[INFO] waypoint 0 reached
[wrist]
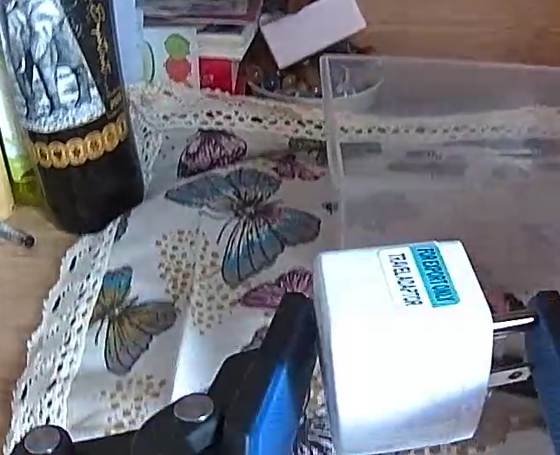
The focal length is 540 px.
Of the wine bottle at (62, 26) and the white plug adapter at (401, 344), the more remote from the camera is the wine bottle.
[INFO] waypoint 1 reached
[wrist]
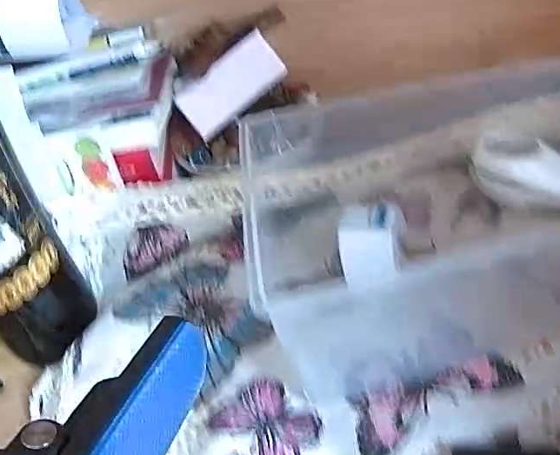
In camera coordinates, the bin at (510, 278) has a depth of 19.2cm.
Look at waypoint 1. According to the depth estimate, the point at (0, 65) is 25.8cm from the camera.
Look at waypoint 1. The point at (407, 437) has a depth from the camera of 20.9cm.
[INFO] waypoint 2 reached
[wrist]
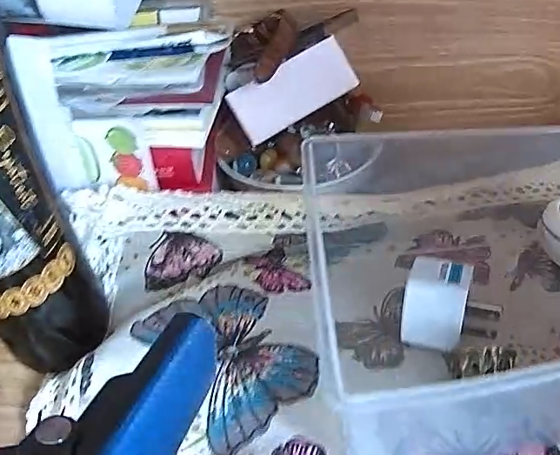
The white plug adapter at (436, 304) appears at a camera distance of 23.2cm.
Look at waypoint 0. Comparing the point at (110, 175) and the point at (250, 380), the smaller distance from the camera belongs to the point at (250, 380).
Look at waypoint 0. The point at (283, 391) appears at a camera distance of 9.3cm.
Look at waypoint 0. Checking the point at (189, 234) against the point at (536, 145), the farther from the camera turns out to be the point at (536, 145).
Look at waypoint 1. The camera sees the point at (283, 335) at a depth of 19.8cm.
